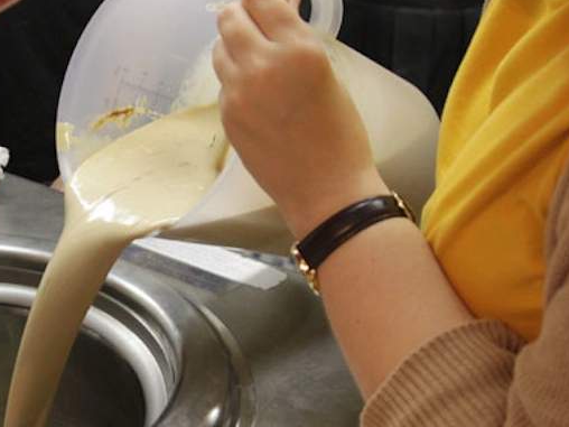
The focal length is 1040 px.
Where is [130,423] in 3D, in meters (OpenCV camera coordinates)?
(-0.15, 0.20, 0.97)

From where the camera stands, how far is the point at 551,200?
0.54 metres

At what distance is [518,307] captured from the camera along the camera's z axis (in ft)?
1.96

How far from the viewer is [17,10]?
163 cm

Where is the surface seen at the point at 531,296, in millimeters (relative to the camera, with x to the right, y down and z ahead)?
(133, 46, 590)

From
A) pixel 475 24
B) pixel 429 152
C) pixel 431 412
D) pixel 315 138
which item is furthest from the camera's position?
pixel 475 24

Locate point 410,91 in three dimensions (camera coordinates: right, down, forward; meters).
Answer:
(0.10, -0.10, 0.90)

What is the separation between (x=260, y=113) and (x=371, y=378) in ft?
0.62

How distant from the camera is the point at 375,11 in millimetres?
2128

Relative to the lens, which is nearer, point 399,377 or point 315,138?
point 399,377

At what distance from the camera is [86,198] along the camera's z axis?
2.92ft

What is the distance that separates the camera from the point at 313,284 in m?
0.69

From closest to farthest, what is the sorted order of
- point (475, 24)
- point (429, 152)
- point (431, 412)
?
point (431, 412) → point (429, 152) → point (475, 24)

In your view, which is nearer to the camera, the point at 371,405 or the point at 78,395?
the point at 371,405

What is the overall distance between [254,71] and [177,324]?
0.27 m

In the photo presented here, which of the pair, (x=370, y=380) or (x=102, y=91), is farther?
(x=102, y=91)

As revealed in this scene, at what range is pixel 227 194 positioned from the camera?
79 centimetres

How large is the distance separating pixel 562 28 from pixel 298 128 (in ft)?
0.54

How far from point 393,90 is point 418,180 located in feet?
0.26

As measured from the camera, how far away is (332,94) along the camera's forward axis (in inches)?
26.7

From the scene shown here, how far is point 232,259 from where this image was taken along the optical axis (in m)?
0.99

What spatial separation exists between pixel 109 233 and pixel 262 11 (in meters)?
0.23

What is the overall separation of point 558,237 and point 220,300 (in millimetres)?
457
